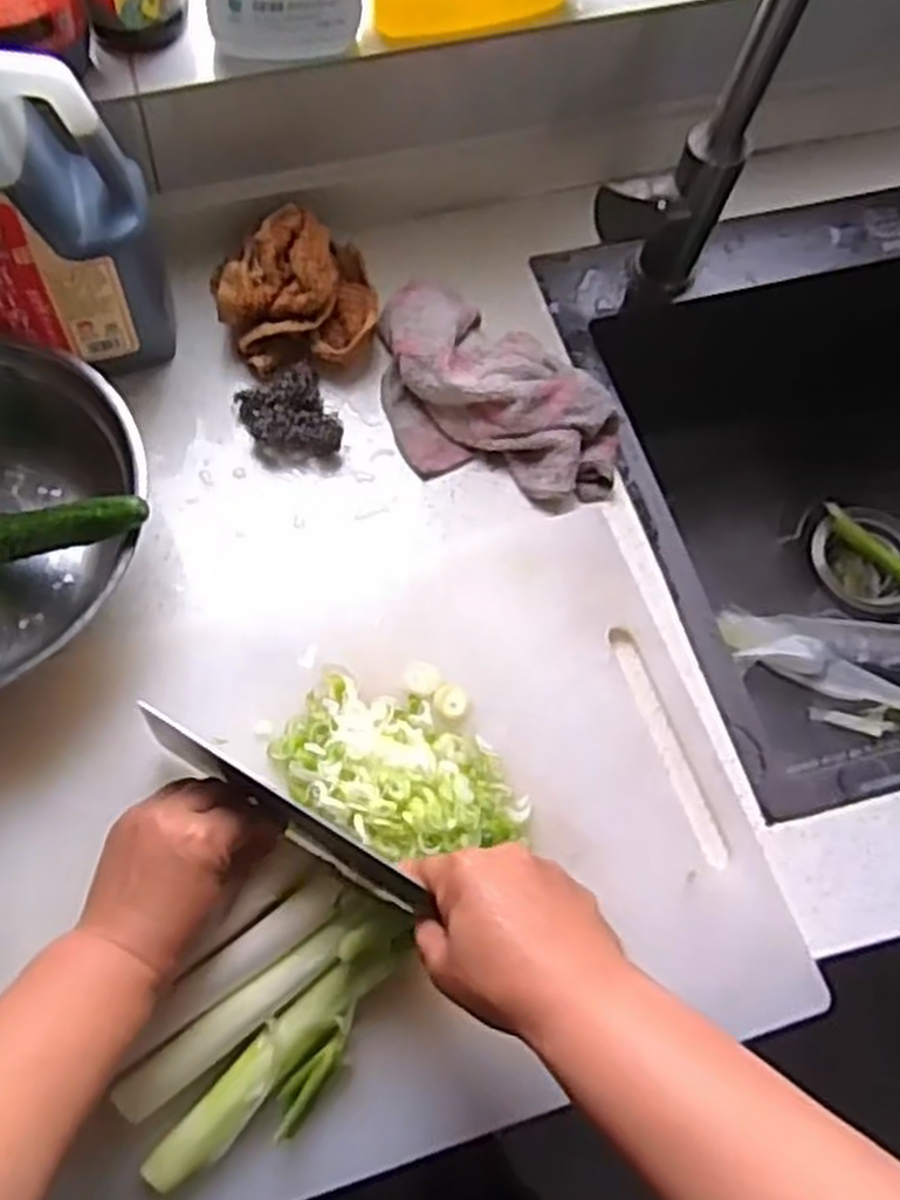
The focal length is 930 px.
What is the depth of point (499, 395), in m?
0.65
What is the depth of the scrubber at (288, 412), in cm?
68.4
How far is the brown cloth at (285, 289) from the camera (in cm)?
70.2
